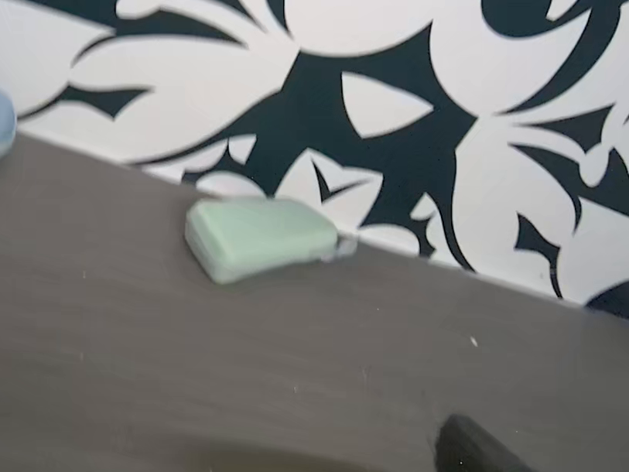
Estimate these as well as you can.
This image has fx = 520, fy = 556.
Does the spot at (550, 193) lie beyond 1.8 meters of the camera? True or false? False
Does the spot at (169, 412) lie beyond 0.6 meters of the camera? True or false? False
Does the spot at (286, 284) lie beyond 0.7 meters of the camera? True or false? False
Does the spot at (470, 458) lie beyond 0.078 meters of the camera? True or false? True
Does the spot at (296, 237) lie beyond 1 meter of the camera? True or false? False
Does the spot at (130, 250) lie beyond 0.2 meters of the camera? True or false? True
